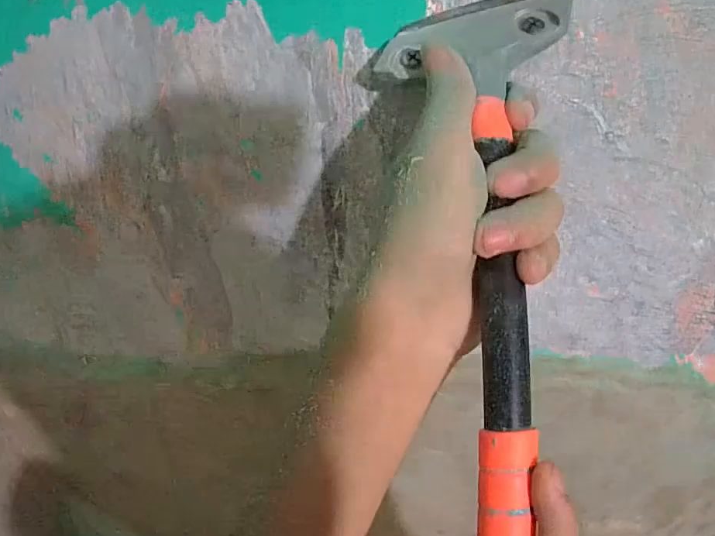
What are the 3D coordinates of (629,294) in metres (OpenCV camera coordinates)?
(0.195, 0.014, 0.303)

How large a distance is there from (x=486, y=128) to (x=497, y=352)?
93mm

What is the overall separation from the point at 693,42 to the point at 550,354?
250mm

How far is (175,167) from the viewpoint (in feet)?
0.945

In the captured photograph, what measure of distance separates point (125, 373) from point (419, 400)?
0.318m

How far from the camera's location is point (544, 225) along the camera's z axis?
0.592 feet

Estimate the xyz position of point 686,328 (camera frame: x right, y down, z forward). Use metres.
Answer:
(0.260, 0.039, 0.311)

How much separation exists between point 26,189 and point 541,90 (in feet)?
1.171

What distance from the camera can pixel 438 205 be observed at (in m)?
0.171

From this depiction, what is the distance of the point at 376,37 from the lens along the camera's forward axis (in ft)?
0.776

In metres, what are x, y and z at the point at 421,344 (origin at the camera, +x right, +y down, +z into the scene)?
(0.026, 0.031, 0.190)

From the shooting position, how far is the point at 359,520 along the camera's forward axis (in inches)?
8.58

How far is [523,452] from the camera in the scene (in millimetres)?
162

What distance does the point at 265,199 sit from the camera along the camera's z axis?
0.976 ft

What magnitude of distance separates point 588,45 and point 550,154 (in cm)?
10.3

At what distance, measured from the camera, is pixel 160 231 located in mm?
316

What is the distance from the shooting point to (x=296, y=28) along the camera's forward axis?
237 mm
